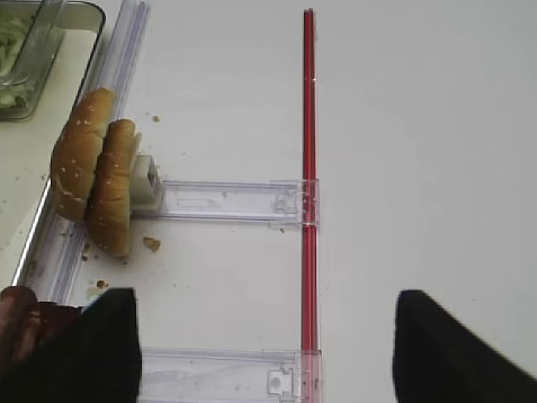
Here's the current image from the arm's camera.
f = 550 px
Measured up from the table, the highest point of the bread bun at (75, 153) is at 0.10 m.
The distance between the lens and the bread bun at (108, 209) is 0.33 m.
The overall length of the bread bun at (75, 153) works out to 0.08 m.
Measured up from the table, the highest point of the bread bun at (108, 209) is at 0.08 m.
